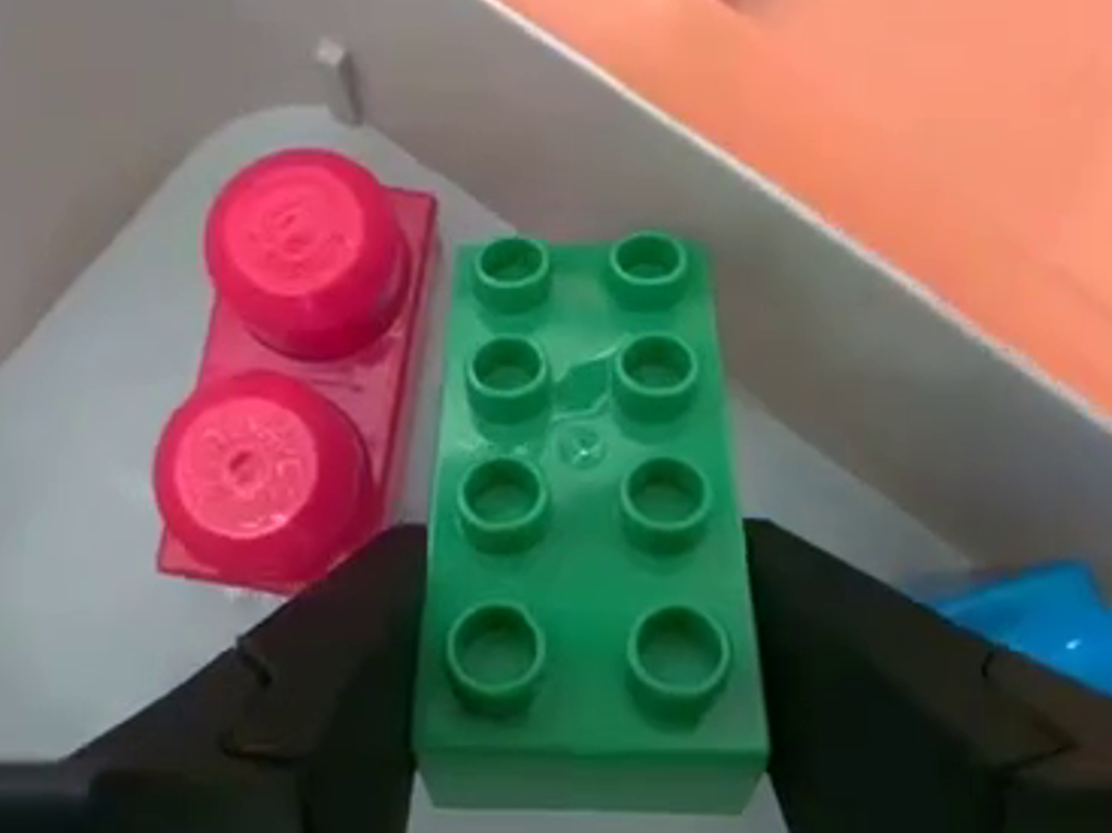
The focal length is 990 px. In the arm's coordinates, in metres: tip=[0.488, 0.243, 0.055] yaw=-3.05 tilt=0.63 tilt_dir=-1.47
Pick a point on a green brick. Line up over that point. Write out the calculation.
Green brick: pixel (586, 673)
Spot straight below the gripper: (574, 553)
Offset right in the picture ≈ -0.001 m
Offset up in the picture ≈ -0.012 m
Picture right, in the arm's axes = (cos(yaw), sin(yaw)) = (cos(-3.05), sin(-3.05)) = (-0.996, -0.091)
Picture up, in the arm's axes = (-sin(yaw), cos(yaw)) = (0.091, -0.996)
Move = offset right * picture right + offset up * picture up = -0.001 * (-0.996, -0.091) + (-0.012) * (0.091, -0.996) = (0.000, 0.012) m
New position = tip + move = (0.488, 0.243) + (0.000, 0.012) = (0.488, 0.255) m
Distance to move = sqrt(0.000^2 + 0.012^2) = 0.012 m
Lined up already (within 0.02 m)? 0.012 < 0.02, so yes
